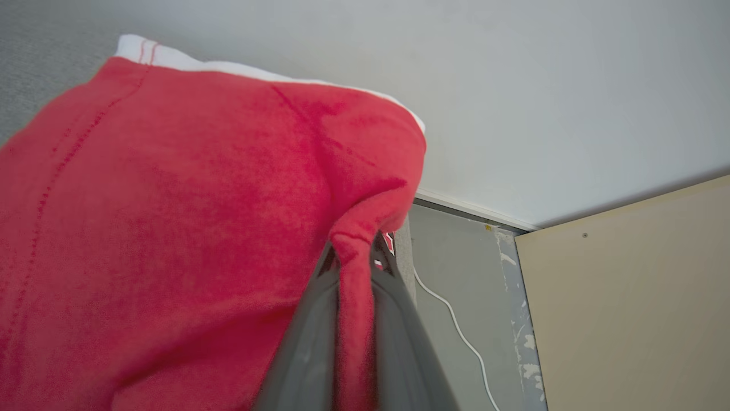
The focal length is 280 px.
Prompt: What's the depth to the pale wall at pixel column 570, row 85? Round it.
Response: 0.37 metres from the camera.

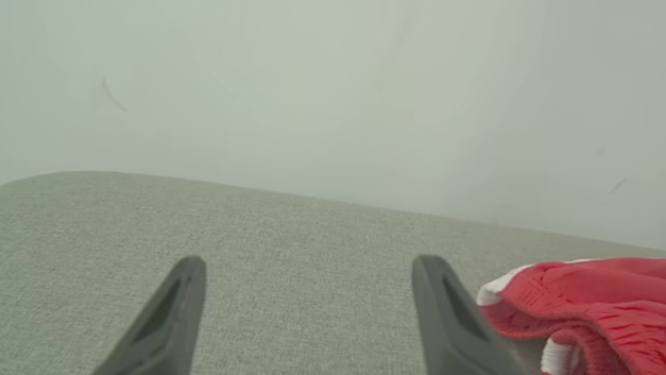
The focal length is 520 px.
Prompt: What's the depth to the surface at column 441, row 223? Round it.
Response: 0.42 metres from the camera.

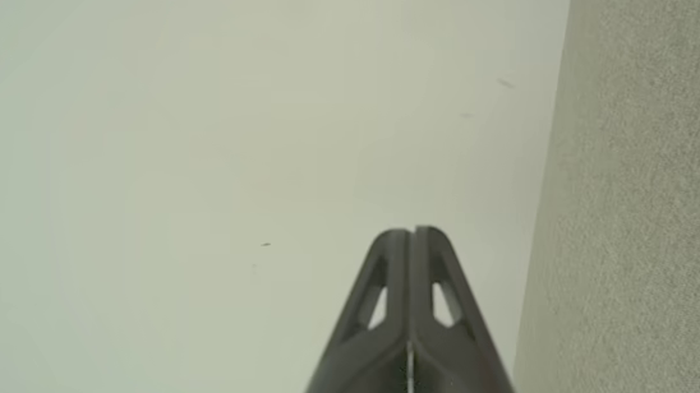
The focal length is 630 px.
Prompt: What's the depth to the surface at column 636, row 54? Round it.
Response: 0.28 metres from the camera.

